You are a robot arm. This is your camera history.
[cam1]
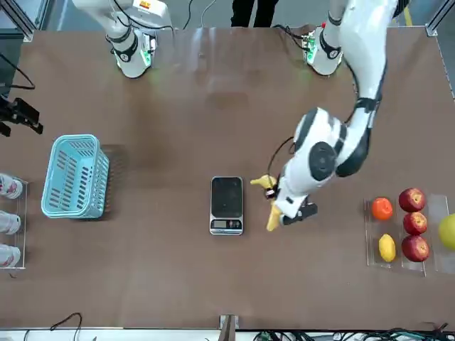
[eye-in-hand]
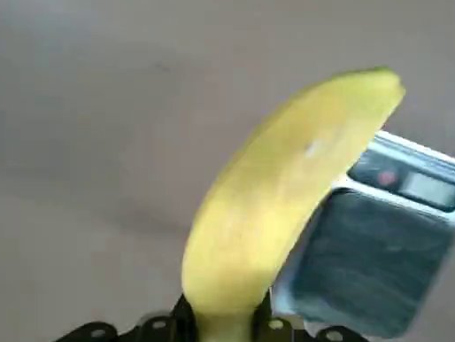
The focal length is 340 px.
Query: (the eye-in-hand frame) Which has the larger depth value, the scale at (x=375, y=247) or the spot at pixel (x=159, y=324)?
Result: scale at (x=375, y=247)
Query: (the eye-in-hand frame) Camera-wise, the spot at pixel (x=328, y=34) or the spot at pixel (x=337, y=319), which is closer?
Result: spot at pixel (x=328, y=34)
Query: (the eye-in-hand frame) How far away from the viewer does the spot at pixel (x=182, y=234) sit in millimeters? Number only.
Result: 334
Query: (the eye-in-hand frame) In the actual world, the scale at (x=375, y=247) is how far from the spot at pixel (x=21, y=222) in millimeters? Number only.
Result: 336
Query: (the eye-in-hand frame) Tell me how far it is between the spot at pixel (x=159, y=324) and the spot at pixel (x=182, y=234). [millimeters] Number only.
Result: 228
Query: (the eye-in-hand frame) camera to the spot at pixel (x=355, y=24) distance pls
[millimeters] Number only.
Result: 297
